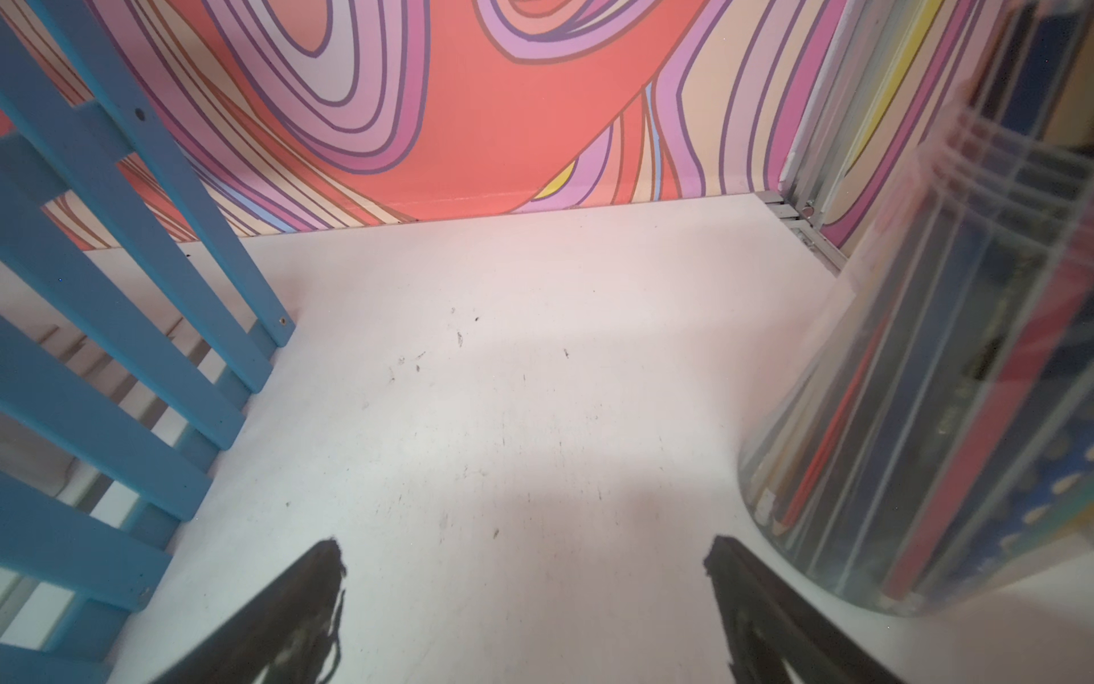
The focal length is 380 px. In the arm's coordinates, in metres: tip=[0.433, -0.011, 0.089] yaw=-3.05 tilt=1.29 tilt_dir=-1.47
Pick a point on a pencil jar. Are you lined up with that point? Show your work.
Pencil jar: at (947, 386)
Where the gripper would land if it went straight down: (543, 644)
Error right in the image ≈ 0.115 m
Error up in the image ≈ 0.035 m
Image right, in the arm's axes = (cos(yaw), sin(yaw)) = (cos(-3.05), sin(-3.05)) = (-0.996, -0.091)
Image up, in the arm's axes = (-sin(yaw), cos(yaw)) = (0.091, -0.996)
Move = error right × image right + error up × image up = 0.115 × (-0.996, -0.091) + 0.035 × (0.091, -0.996) = (-0.111, -0.045) m
Goal = tip + move = (0.433, -0.011) + (-0.111, -0.045) = (0.322, -0.056) m
Distance to move = √((-0.111)² + (-0.045)²) = 0.120 m
Lined up (within 0.02 m)? 0.120 ≥ 0.02, so no
